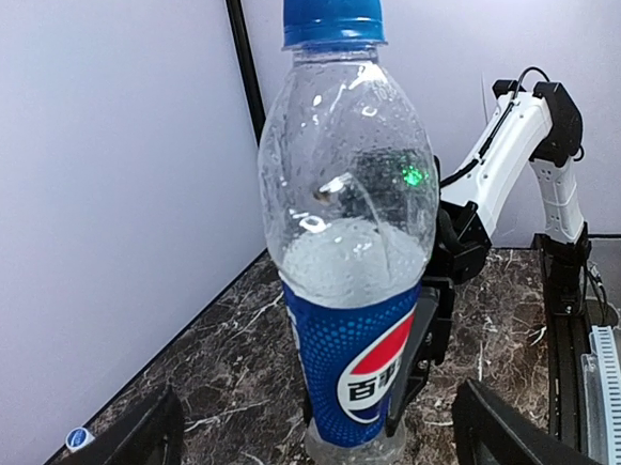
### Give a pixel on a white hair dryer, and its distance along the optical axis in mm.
I don't see the white hair dryer anywhere in the frame.

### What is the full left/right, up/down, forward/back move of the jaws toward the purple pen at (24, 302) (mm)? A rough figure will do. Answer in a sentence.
I can't tell, because I don't see any purple pen.

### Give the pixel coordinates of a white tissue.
I can't see the white tissue here.

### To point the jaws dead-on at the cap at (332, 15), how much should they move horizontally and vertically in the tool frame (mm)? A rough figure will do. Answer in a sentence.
You'd go 4 mm right and 100 mm up.

